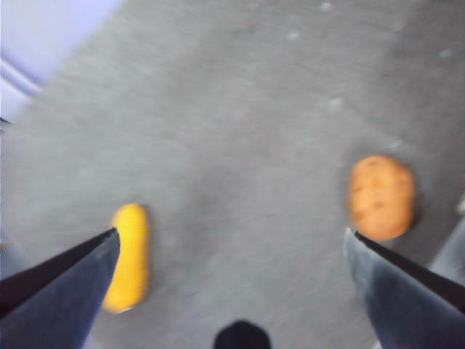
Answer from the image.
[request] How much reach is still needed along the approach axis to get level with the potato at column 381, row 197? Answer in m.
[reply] 0.185 m
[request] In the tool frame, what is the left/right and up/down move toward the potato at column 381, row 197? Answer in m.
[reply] 0.146 m right and 0.070 m down
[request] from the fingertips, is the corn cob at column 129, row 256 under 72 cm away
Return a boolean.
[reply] true
